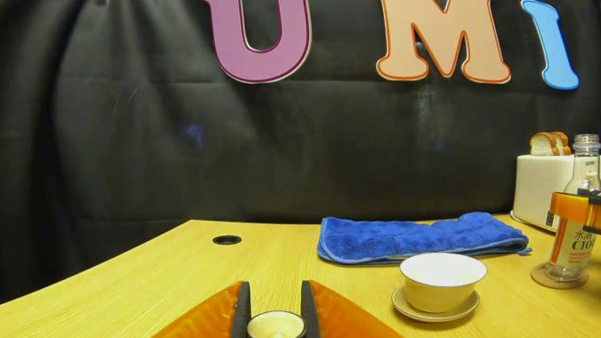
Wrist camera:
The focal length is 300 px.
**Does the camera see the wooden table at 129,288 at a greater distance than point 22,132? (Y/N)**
N.

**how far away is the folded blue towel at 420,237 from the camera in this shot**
About 402 mm.

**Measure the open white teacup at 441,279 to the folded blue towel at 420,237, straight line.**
About 179 mm.

